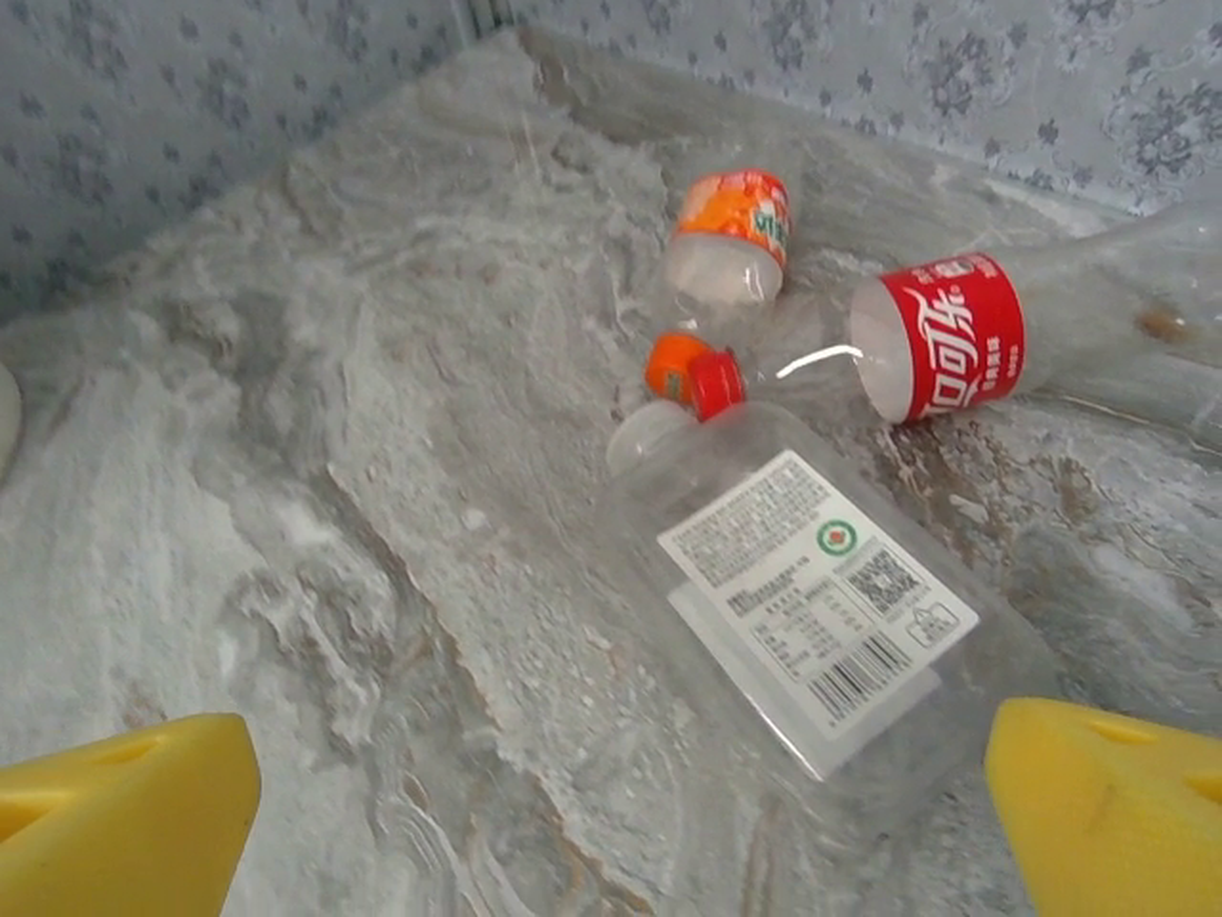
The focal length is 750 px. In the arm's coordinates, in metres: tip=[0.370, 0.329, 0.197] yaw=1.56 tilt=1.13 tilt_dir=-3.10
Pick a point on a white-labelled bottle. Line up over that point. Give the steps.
White-labelled bottle: at (812, 610)
Spot straight below the gripper: below the picture
Offset right in the picture ≈ 0.045 m
Offset up in the picture ≈ 0.078 m
Picture right, in the arm's axes = (cos(yaw), sin(yaw)) = (cos(1.56), sin(1.56)) = (0.011, 1.000)
Picture up, in the arm's axes = (-sin(yaw), cos(yaw)) = (-1.000, 0.011)
Move = offset right * picture right + offset up * picture up = 0.045 * (0.011, 1.000) + 0.078 * (-1.000, 0.011) = (-0.078, 0.046) m
Goal = tip + move = (0.370, 0.329) + (-0.078, 0.046) = (0.292, 0.375) m
Distance to move = sqrt((-0.078)^2 + 0.046^2) = 0.091 m
Lined up before the move (within 0.02 m)? 0.091 >= 0.02, so no
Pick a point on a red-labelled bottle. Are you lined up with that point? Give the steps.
Red-labelled bottle: at (955, 335)
Spot straight below the gripper: below the picture
Offset right in the picture ≈ 0.118 m
Offset up in the picture ≈ 0.183 m
Picture right, in the arm's axes = (cos(yaw), sin(yaw)) = (cos(1.56), sin(1.56)) = (0.011, 1.000)
Picture up, in the arm's axes = (-sin(yaw), cos(yaw)) = (-1.000, 0.011)
Move = offset right * picture right + offset up * picture up = 0.118 * (0.011, 1.000) + 0.183 * (-1.000, 0.011) = (-0.182, 0.120) m
Goal = tip + move = (0.370, 0.329) + (-0.182, 0.120) = (0.188, 0.449) m
Distance to move = sqrt((-0.182)^2 + 0.120^2) = 0.218 m
Lined up (within 0.02 m)? 0.218 >= 0.02, so no
